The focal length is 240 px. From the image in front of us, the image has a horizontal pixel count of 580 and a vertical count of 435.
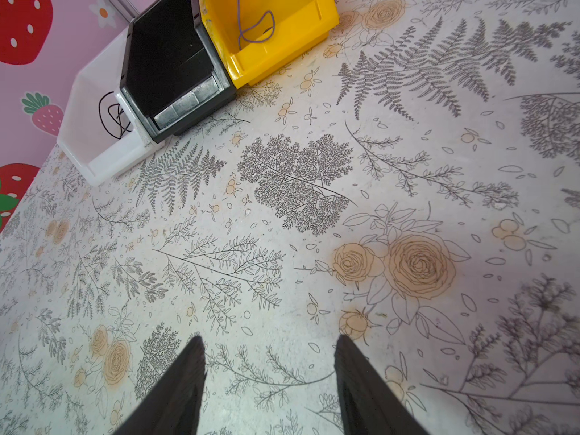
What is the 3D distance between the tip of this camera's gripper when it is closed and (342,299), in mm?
95

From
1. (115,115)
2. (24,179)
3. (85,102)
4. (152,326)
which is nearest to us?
(152,326)

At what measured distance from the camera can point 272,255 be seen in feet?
0.69

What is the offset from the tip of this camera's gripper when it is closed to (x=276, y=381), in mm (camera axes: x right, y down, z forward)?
(-1, 61, 81)

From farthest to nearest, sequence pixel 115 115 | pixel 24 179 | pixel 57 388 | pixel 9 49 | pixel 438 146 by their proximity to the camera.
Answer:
pixel 24 179 → pixel 9 49 → pixel 115 115 → pixel 57 388 → pixel 438 146

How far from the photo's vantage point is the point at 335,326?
0.17 m

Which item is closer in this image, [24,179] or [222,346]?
[222,346]

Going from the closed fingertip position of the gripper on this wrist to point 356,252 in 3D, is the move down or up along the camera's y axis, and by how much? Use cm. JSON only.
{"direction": "up", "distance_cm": 2.4}

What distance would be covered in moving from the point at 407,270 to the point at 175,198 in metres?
0.25

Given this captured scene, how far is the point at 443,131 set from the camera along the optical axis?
191mm

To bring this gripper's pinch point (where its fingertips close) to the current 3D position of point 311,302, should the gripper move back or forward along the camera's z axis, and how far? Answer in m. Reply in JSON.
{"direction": "forward", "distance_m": 0.090}

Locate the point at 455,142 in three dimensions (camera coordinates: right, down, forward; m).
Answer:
(0.118, -0.051, 0.185)

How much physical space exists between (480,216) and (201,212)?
237 millimetres

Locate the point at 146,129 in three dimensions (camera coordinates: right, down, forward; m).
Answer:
(-0.176, -0.100, 0.282)

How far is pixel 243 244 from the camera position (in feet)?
0.74

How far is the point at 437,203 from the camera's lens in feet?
0.58

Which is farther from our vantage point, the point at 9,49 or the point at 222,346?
the point at 9,49

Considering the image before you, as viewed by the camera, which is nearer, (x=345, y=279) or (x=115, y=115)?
(x=345, y=279)

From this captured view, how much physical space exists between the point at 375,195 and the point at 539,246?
9.2 cm

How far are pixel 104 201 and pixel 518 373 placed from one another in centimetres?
45.7

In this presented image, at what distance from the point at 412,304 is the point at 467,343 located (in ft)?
0.10

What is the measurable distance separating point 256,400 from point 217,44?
0.991 ft

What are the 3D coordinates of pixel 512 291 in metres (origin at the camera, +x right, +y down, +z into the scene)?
(0.123, 0.038, 0.148)

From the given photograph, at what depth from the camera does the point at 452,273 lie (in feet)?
0.53

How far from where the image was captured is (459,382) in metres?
0.14

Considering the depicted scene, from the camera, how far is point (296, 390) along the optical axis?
0.557ft

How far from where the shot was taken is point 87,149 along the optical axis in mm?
319
